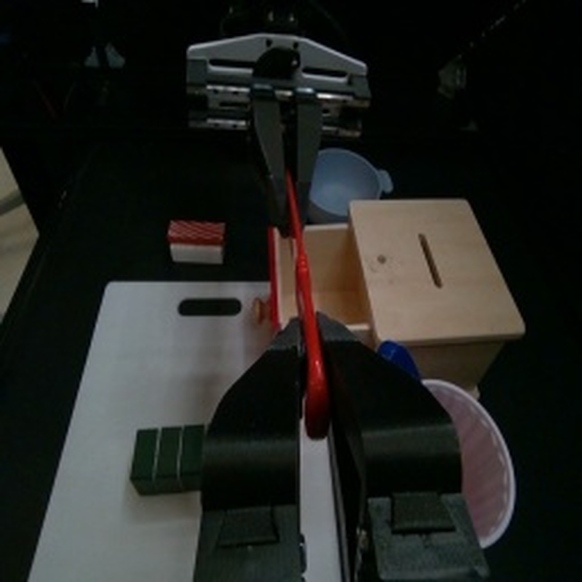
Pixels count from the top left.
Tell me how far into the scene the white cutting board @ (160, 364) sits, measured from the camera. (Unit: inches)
16.0in.
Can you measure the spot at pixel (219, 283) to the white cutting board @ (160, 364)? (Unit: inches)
4.4in.
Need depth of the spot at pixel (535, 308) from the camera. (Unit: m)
0.493m.
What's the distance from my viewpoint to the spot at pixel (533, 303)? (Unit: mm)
496mm.
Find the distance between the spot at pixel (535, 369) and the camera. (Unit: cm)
44.1cm.
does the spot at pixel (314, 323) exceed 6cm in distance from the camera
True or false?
True.
